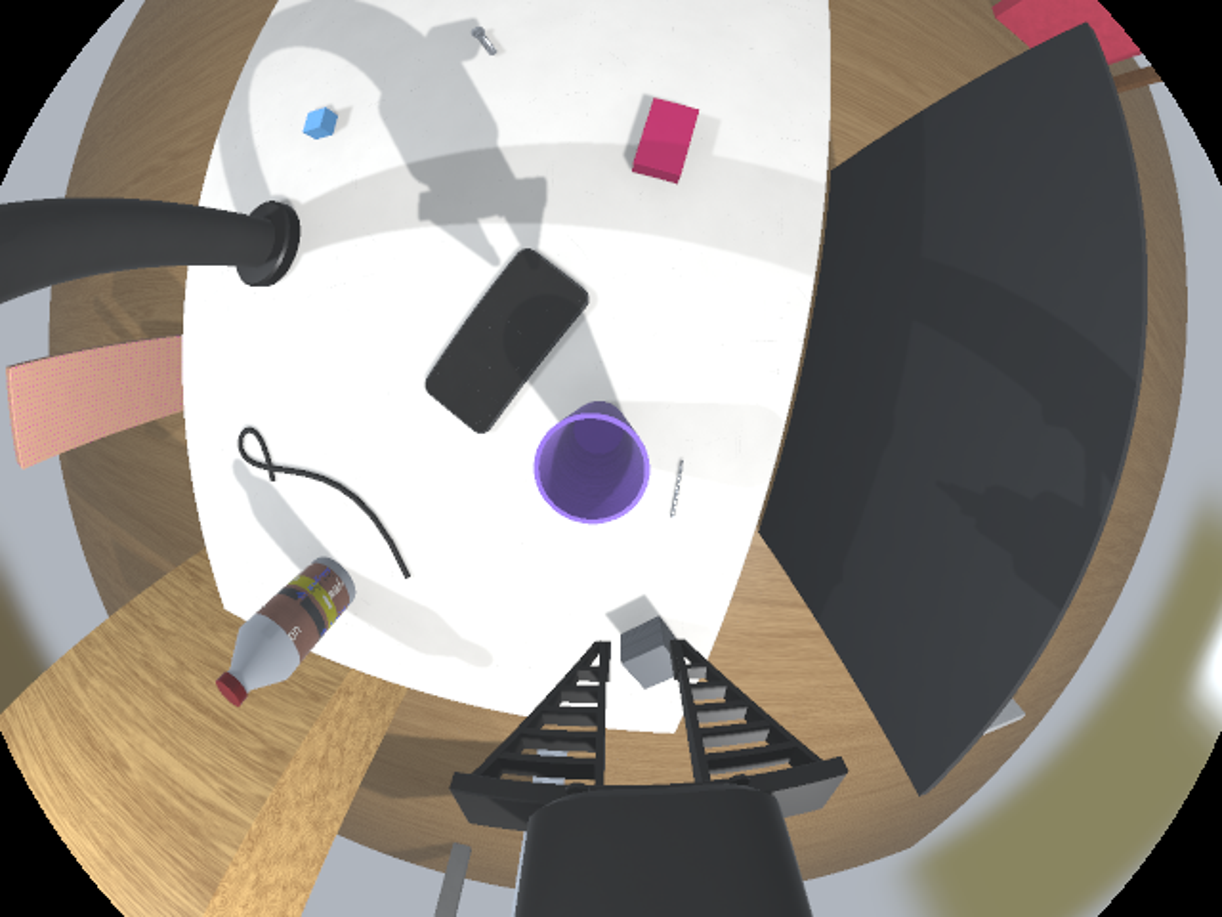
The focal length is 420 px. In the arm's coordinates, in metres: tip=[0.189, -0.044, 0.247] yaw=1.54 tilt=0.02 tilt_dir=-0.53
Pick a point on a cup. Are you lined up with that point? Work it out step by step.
Cup: pixel (592, 465)
Going straight down, the gripper lands at: (626, 462)
Gap right in the image ≈ -0.026 m
Gap up in the image ≈ 0.006 m
Image right, in the arm's axes = (cos(yaw), sin(yaw)) = (cos(1.54), sin(1.54)) = (0.031, 1.000)
Image up, in the arm's axes = (-sin(yaw), cos(yaw)) = (-1.000, 0.031)
Move = gap right × image right + gap up × image up = -0.026 × (0.031, 1.000) + 0.006 × (-1.000, 0.031) = (-0.007, -0.026) m
New position = tip + move = (0.189, -0.044) + (-0.007, -0.026) = (0.182, -0.070) m
Length of the move = √((-0.007)² + (-0.026)²) = 0.027 m
Lined up (within 0.02 m)? 0.027 ≥ 0.02, so no
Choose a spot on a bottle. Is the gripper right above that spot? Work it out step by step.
Bottle: pixel (287, 629)
Going straight down, the gripper lands at: (626, 462)
Gap right in the image ≈ -0.308 m
Gap up in the image ≈ -0.129 m
Image right, in the arm's axes = (cos(yaw), sin(yaw)) = (cos(1.54), sin(1.54)) = (0.031, 1.000)
Image up, in the arm's axes = (-sin(yaw), cos(yaw)) = (-1.000, 0.031)
Move = gap right × image right + gap up × image up = -0.308 × (0.031, 1.000) + (-0.129) × (-1.000, 0.031) = (0.119, -0.312) m
New position = tip + move = (0.189, -0.044) + (0.119, -0.312) = (0.308, -0.356) m
Length of the move = √(0.119² + (-0.312)²) = 0.334 m
Lined up (within 0.02 m)? 0.334 ≥ 0.02, so no
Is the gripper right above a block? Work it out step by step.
Block: pixel (648, 652)
Going straight down, the gripper lands at: (626, 462)
Gap right in the image ≈ 0.023 m
Gap up in the image ≈ -0.168 m
Image right, in the arm's axes = (cos(yaw), sin(yaw)) = (cos(1.54), sin(1.54)) = (0.031, 1.000)
Image up, in the arm's axes = (-sin(yaw), cos(yaw)) = (-1.000, 0.031)
Move = gap right × image right + gap up × image up = 0.023 × (0.031, 1.000) + (-0.168) × (-1.000, 0.031) = (0.169, 0.018) m
New position = tip + move = (0.189, -0.044) + (0.169, 0.018) = (0.358, -0.026) m
Length of the move = √(0.169² + 0.018²) = 0.170 m
Lined up (within 0.02 m)? 0.170 ≥ 0.02, so no
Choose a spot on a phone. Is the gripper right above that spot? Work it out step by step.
Phone: pixel (505, 339)
Going straight down, the gripper lands at: (626, 462)
Gap right in the image ≈ -0.096 m
Gap up in the image ≈ 0.104 m
Image right, in the arm's axes = (cos(yaw), sin(yaw)) = (cos(1.54), sin(1.54)) = (0.031, 1.000)
Image up, in the arm's axes = (-sin(yaw), cos(yaw)) = (-1.000, 0.031)
Move = gap right × image right + gap up × image up = -0.096 × (0.031, 1.000) + 0.104 × (-1.000, 0.031) = (-0.107, -0.093) m
New position = tip + move = (0.189, -0.044) + (-0.107, -0.093) = (0.082, -0.137) m
Length of the move = √((-0.107)² + (-0.093)²) = 0.142 m
Lined up (within 0.02 m)? 0.142 ≥ 0.02, so no
